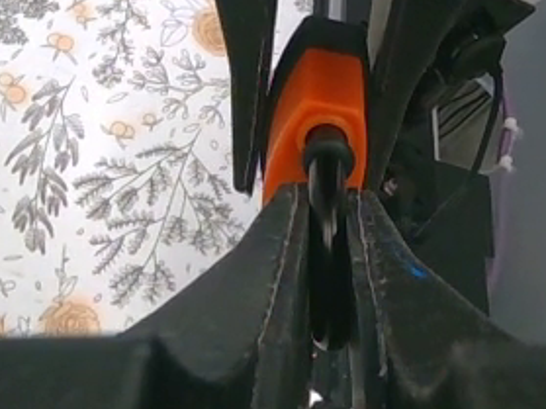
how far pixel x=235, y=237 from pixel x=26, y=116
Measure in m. 0.135 m
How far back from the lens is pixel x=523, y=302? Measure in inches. 19.8 in
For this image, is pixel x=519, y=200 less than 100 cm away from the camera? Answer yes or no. yes
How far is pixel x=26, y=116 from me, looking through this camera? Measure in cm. 43.7 cm
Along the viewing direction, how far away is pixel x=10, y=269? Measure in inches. 15.7 in
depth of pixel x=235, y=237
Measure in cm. 44.8 cm
